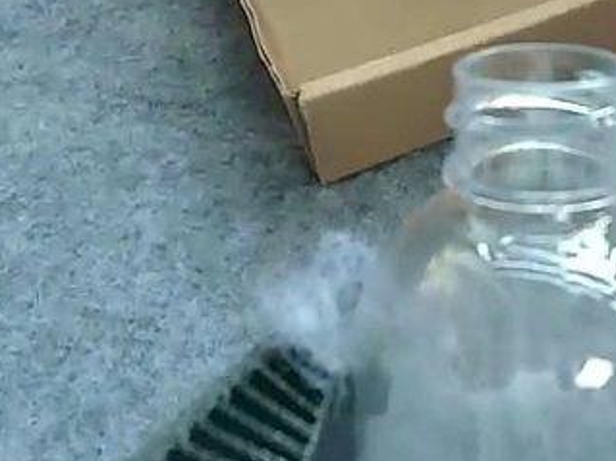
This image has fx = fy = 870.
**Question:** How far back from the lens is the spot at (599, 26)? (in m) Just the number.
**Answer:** 0.211

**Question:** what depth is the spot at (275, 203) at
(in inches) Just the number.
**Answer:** 9.3

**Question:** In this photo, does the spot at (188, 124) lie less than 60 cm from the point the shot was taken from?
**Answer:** yes

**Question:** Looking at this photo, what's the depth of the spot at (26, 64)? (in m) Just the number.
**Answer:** 0.274

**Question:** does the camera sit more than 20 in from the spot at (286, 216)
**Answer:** no

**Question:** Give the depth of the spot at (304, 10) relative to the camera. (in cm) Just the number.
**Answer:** 26.5

